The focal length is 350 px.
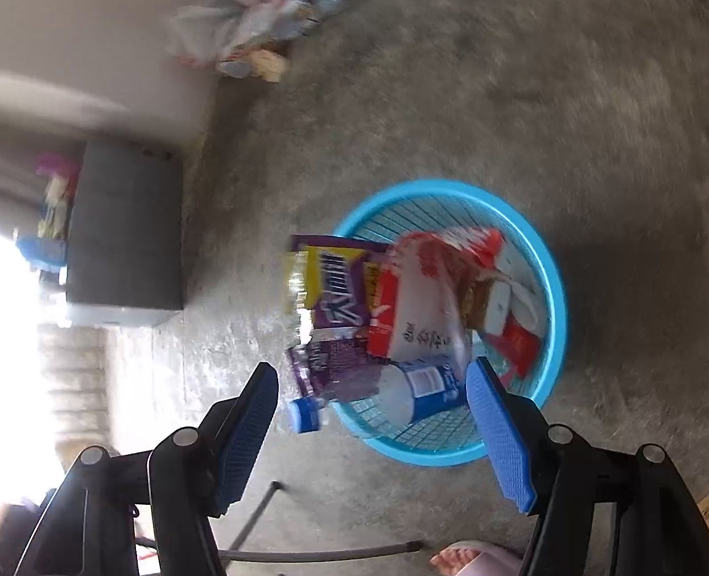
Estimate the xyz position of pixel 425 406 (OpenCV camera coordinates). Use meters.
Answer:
(0.061, 0.104, 0.289)

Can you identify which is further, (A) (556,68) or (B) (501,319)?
(A) (556,68)

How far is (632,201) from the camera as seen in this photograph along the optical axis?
1.093ft

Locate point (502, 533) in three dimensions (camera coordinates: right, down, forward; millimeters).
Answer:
(220, 378, 402)

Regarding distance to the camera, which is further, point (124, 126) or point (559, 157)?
point (124, 126)

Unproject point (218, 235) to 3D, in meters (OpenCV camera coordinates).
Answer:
(-0.379, -0.142, 0.912)

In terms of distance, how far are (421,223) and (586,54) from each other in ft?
1.358

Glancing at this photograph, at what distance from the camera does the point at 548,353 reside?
218 mm

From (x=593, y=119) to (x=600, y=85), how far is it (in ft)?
0.213

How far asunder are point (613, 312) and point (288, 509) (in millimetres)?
755

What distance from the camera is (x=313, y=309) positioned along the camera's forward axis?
30.6 centimetres

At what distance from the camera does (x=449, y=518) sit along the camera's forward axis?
45.7 cm

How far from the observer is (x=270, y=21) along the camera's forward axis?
737mm

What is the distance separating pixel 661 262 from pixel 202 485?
1.589 ft

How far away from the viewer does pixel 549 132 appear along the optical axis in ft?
1.329

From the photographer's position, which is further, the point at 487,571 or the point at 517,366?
the point at 487,571

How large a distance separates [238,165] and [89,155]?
569 millimetres

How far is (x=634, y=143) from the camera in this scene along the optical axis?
0.326 meters

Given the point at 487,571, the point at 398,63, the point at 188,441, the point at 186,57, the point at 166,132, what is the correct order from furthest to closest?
the point at 166,132 > the point at 186,57 > the point at 398,63 > the point at 487,571 > the point at 188,441

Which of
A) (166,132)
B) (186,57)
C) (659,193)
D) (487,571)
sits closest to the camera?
(659,193)

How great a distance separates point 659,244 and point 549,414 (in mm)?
265

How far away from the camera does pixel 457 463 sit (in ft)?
0.823

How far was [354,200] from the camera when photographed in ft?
2.022
